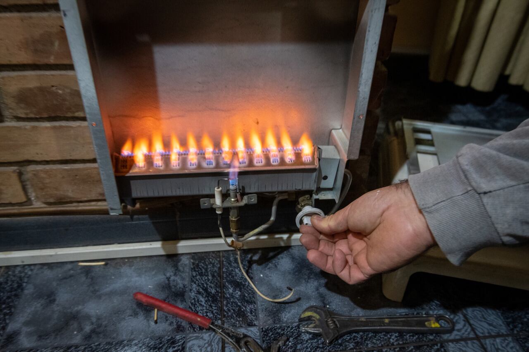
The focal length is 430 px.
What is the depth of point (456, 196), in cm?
53.1
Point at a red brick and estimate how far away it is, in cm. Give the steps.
Location: (65, 183)
Endpoints: (28, 179), (102, 185)
Size in pixels = sqrt((102 - 28)**2 + (185 - 179)**2) = 74 px
Actual size ~ 12.4 cm
Distance from the camera = focal length * actual size / size in pixels = 430 * 12.4 / 74 = 72.1 cm
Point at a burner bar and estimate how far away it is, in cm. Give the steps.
Location: (214, 162)
Endpoints: (115, 166), (315, 159)
Size in pixels = sqrt((315 - 115)**2 + (166 - 159)**2) = 200 px
Actual size ~ 30.0 cm
Distance from the camera = focal length * actual size / size in pixels = 430 * 30.0 / 200 = 64.5 cm
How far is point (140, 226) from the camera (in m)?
0.791
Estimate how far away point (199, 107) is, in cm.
66.3
